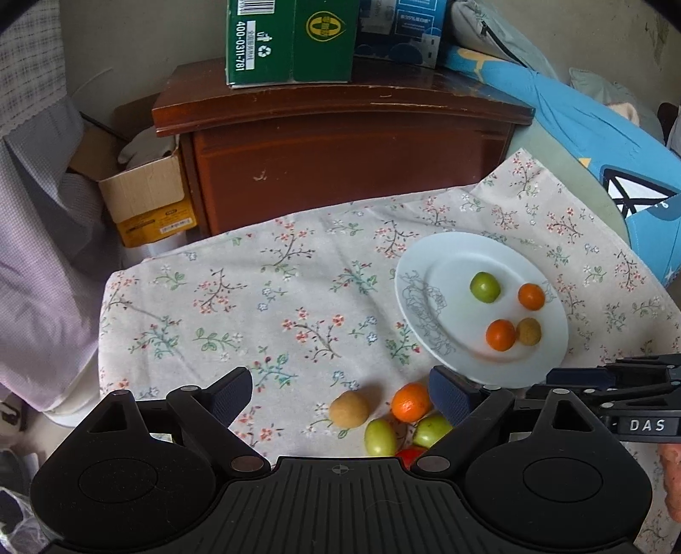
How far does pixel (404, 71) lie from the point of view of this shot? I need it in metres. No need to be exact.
0.36 m
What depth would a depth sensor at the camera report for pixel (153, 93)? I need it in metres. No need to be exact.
0.47 m
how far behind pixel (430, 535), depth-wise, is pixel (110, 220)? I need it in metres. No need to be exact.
0.35 m
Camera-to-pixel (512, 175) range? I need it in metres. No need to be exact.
0.39 m
